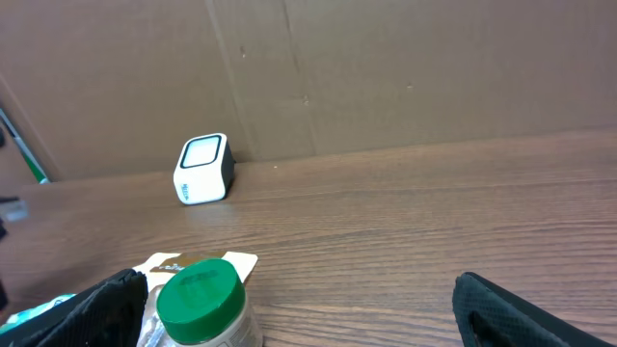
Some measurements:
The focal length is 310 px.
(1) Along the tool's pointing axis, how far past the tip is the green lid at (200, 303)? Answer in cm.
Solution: 8.6 cm
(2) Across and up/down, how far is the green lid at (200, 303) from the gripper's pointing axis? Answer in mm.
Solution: left by 74 mm / down by 101 mm
